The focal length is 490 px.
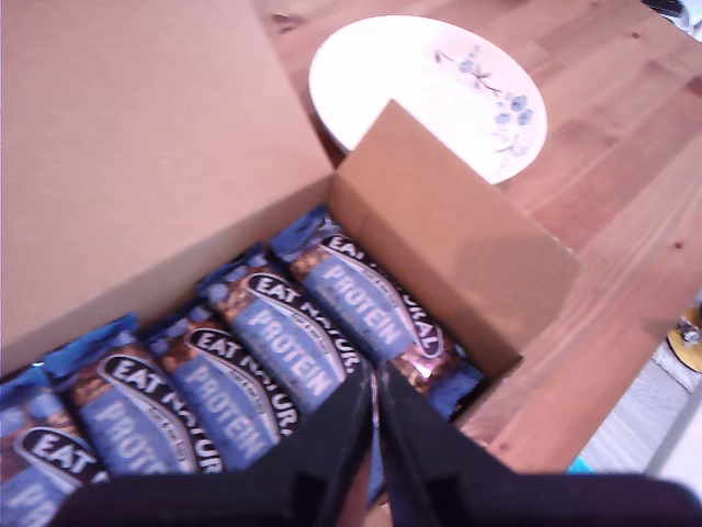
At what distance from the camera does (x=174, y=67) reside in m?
0.24

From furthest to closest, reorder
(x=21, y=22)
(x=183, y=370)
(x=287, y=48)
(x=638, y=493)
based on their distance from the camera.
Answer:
(x=287, y=48), (x=183, y=370), (x=21, y=22), (x=638, y=493)

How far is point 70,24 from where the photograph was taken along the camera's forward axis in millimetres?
216

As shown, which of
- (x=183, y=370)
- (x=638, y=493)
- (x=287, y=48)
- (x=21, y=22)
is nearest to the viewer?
(x=638, y=493)

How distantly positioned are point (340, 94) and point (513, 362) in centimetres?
27.0

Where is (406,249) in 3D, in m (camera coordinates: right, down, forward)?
(0.025, -0.011, 0.264)

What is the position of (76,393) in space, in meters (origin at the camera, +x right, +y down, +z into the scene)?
(-0.126, 0.055, 0.223)

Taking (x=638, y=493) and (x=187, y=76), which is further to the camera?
(x=187, y=76)

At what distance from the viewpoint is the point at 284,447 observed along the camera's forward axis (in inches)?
3.45

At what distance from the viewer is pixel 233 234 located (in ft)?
0.83

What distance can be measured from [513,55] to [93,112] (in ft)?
1.40

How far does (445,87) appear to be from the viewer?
45.1 cm

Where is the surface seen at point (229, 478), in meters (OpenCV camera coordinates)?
(-0.015, 0.024, 0.058)

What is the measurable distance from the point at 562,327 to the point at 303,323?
0.654 ft

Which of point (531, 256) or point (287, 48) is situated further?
point (287, 48)

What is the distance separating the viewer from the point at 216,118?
245 mm

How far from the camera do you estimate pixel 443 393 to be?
256mm

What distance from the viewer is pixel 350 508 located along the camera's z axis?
0.09 metres

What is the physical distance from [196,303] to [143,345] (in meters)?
0.04

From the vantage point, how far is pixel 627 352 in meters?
0.35

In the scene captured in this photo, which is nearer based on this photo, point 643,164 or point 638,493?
point 638,493

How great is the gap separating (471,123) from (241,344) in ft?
0.94

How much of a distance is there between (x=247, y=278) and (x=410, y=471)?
198mm
